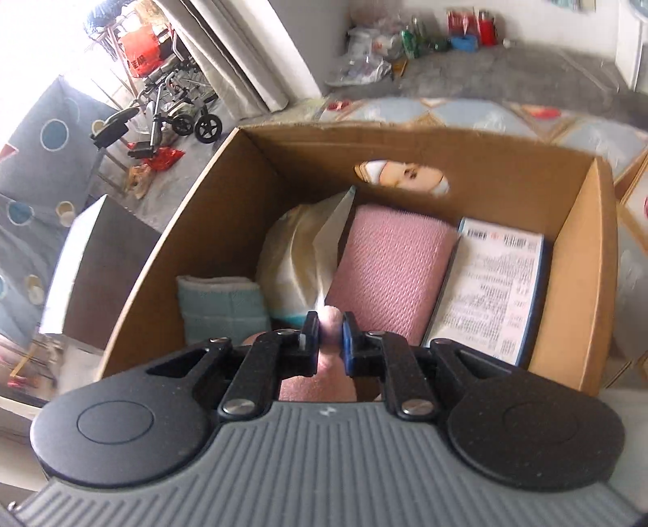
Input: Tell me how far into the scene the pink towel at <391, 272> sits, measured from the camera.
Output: roughly 22.8cm
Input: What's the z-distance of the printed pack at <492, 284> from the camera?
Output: roughly 19.0cm
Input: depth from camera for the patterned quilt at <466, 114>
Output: roughly 33.4cm
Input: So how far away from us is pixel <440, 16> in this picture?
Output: roughly 111.4cm
